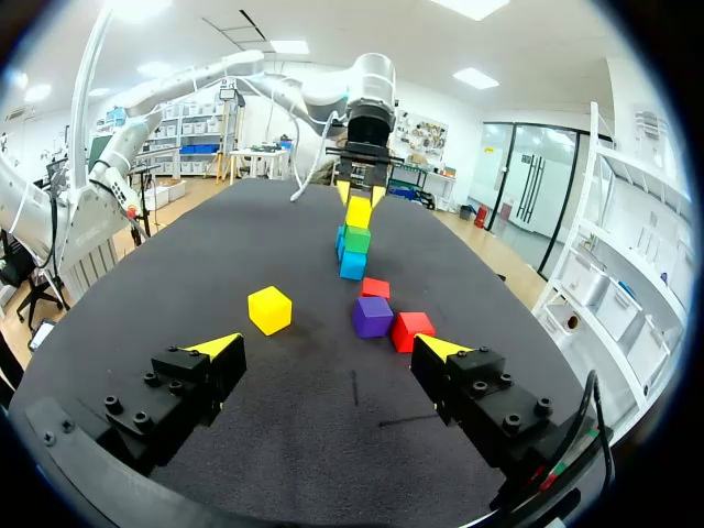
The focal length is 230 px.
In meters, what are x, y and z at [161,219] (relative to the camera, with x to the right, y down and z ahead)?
(-2.023, -0.422, 2.103)

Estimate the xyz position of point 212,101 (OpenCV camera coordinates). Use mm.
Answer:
(-2506, -3131, 3447)

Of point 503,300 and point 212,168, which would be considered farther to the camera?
point 212,168

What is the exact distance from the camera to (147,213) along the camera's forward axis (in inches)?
45.42

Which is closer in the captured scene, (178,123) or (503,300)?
(503,300)

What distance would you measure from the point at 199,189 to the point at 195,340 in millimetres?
3954

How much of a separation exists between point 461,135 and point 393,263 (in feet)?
17.22

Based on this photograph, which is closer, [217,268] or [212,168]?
[217,268]

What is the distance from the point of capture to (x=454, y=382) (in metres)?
0.06

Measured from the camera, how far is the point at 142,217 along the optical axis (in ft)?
3.71

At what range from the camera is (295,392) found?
15.8 cm

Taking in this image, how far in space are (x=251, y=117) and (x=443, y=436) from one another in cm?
500.3

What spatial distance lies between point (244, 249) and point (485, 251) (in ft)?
11.52

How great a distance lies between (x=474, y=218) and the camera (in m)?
4.36

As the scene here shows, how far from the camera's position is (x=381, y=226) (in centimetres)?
53.3

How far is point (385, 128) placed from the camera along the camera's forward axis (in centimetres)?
31.7

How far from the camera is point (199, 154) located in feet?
12.55

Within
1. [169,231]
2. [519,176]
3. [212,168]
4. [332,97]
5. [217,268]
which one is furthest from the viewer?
[212,168]

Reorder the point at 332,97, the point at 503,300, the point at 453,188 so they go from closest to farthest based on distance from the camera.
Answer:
1. the point at 503,300
2. the point at 332,97
3. the point at 453,188

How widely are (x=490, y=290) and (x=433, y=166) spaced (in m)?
4.90

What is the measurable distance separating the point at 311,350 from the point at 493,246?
13.034ft

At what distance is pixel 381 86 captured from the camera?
0.35 m

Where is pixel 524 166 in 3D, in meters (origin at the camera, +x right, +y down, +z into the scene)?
(3.396, -1.620, 2.950)
